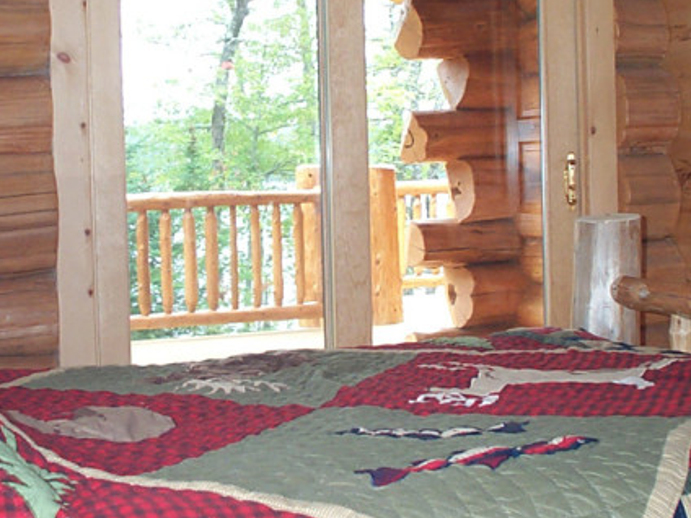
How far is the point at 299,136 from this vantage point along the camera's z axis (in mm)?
4022

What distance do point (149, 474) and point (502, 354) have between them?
1004mm

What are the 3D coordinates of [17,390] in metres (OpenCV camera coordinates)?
(-0.61, 0.24, 2.16)

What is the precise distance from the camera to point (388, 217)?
13.5ft

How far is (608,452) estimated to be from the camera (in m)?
1.57

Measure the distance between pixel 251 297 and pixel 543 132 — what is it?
50.5 inches

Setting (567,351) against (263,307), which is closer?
(567,351)

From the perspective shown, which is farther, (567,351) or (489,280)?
(489,280)

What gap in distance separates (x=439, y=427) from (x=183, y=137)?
2.32 m

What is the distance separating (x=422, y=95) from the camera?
4174mm

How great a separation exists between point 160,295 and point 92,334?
258 mm

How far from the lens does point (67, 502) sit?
4.41ft

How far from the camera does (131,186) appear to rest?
12.6ft

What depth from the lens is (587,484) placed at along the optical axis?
4.85ft

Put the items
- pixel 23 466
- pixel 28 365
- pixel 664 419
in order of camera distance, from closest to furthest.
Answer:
pixel 23 466, pixel 664 419, pixel 28 365

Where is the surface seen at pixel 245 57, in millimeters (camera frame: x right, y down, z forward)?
(-340, -683, 3937)

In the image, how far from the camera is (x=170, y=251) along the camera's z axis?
12.7 feet

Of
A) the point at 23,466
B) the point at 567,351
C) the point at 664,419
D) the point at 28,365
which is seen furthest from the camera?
the point at 28,365

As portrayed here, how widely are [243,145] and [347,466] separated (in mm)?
2520

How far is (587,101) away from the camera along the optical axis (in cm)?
439

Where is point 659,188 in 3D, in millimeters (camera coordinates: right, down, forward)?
(1190, -270, 4467)

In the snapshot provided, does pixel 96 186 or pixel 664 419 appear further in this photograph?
pixel 96 186

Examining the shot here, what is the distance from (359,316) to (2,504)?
111 inches
